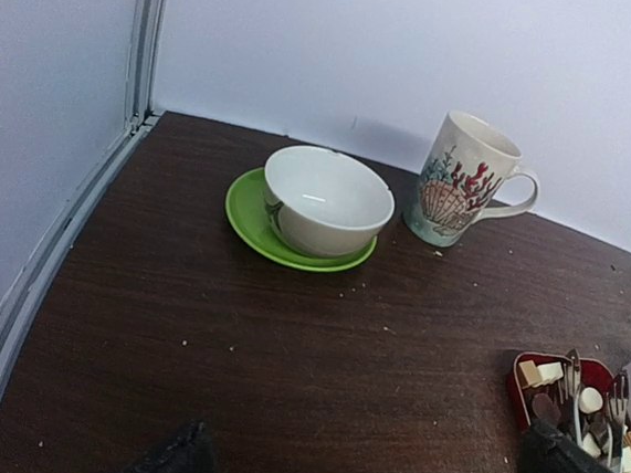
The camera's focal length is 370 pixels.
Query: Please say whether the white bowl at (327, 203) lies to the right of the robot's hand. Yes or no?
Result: no
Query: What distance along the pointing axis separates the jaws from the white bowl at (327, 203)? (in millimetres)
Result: 287 millimetres
